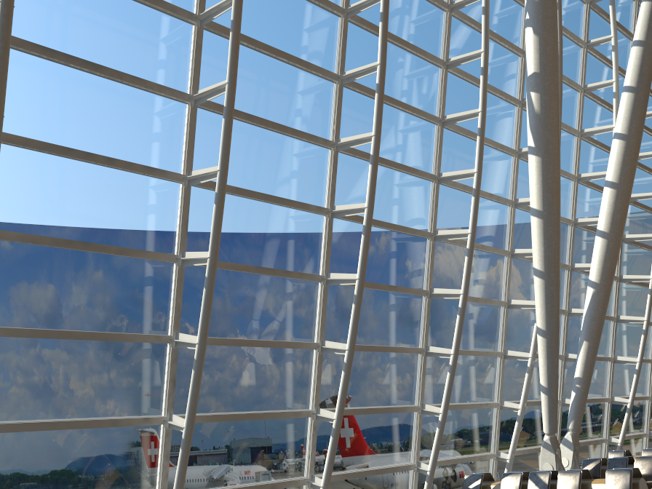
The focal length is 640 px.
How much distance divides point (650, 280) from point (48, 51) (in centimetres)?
1550

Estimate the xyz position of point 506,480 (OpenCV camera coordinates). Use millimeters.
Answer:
(3209, 4175, 11069)

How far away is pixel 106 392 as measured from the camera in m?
8.11

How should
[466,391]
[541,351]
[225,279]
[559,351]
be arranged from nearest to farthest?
[225,279]
[541,351]
[466,391]
[559,351]

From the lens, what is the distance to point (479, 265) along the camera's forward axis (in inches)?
538

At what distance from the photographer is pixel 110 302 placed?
27.0ft

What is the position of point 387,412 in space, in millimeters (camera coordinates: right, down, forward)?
(1127, 3076, 11512)

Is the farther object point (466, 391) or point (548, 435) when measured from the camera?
point (466, 391)

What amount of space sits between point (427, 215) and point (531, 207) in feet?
6.37

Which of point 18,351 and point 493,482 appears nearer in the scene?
point 18,351

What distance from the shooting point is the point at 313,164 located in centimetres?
1066

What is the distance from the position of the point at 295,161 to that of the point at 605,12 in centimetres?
1147

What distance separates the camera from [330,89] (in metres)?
11.0

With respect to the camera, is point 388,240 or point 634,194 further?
point 634,194

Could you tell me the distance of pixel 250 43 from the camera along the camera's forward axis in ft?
32.3

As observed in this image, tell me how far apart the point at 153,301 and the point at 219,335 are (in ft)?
3.85

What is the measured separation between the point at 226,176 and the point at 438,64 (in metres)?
6.29

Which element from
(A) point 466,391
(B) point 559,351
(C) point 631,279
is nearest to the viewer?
(A) point 466,391

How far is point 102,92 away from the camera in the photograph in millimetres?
8341

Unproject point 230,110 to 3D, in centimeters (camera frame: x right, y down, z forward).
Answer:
(-122, -169, 837)

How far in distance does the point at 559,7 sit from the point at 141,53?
9.62m

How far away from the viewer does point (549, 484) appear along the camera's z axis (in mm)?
10464

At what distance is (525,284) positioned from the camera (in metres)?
14.8
